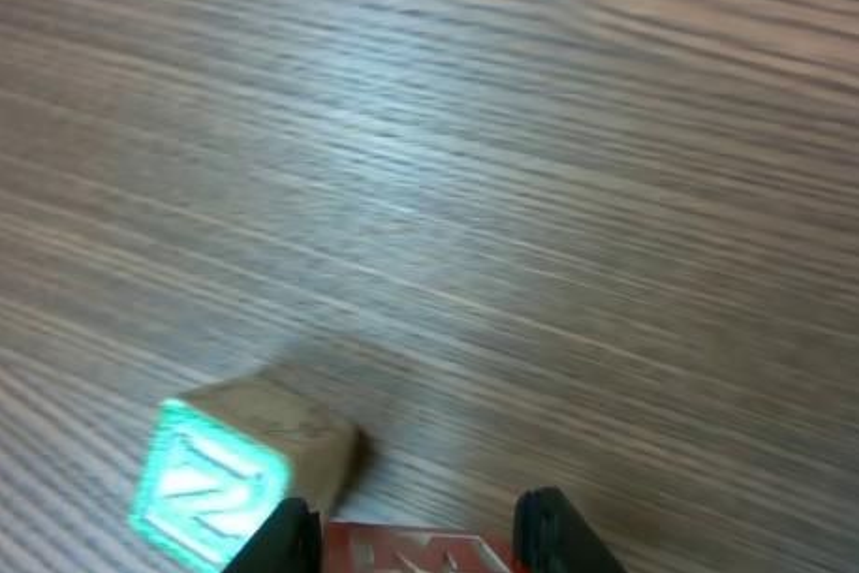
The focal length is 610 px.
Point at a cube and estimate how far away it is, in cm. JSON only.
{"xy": [250, 446], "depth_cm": 11.1}
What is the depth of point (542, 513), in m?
0.084
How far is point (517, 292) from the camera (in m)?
0.124
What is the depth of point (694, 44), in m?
0.112
